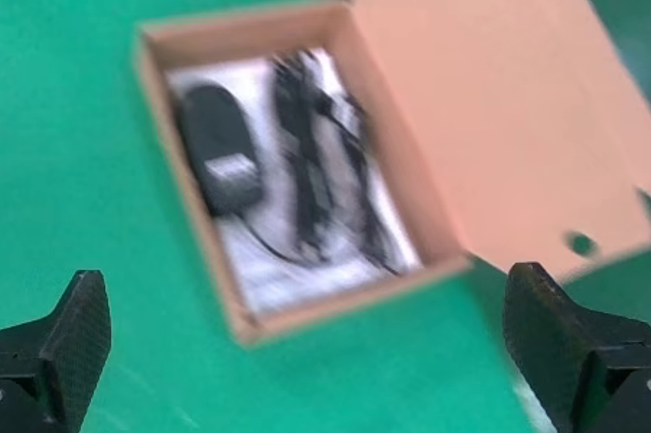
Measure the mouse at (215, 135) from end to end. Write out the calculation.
Real size ~ 10.5 cm
Edges: (199, 85), (241, 212)
Apparent size = sqrt((241 - 199)**2 + (212 - 85)**2) = 134 px
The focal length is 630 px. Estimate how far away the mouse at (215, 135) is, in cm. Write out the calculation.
Depth = focal length * real size / apparent size = 630 * 10.5 / 134 = 49.4 cm
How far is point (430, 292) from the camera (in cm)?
52.2
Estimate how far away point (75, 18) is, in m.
0.512
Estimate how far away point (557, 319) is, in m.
0.124
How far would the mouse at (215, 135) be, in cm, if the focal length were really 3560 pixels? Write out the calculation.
Depth = focal length * real size / apparent size = 3560 * 10.5 / 134 = 279.0 cm
